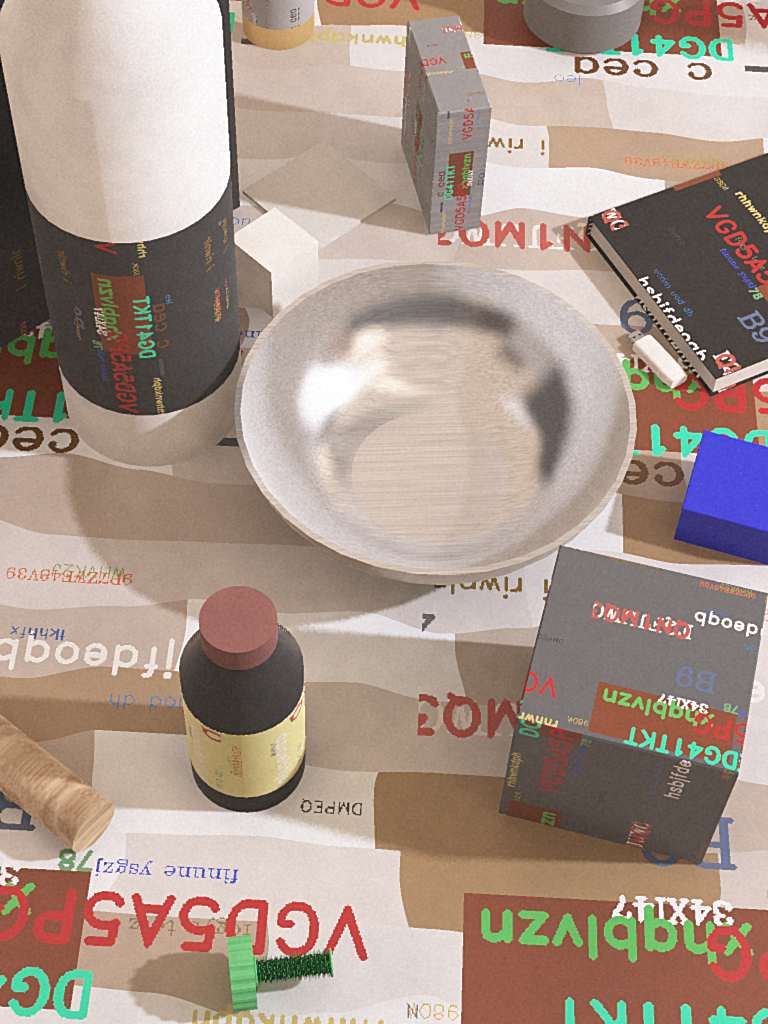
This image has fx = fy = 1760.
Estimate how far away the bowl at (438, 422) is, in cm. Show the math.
Actual size ≈ 18.3 cm
Opposite edges: (235, 422), (635, 422)
Size in the image = 635 - 235 = 400 px
Distance = focal length · actual size / size in the image = 1760 · 18.3 / 400 = 80.5 cm
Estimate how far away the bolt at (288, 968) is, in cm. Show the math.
Actual size ≈ 4.1 cm
Opposite edges: (230, 974), (332, 965)
Size in the image = √((332 - 230)² + (974 - 965)²) = 102 px
Distance = focal length · actual size / size in the image = 1760 · 4.1 / 102 = 70.7 cm
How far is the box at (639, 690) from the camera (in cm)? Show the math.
Actual size ≈ 11.8 cm
Opposite edges: (605, 839), (668, 570)
Size in the image = √((668 - 605)² + (839 - 570)²) = 276 px
Distance = focal length · actual size / size in the image = 1760 · 11.8 / 276 = 75.2 cm
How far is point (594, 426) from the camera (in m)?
0.84
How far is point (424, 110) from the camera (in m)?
0.91
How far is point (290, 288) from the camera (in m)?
0.91
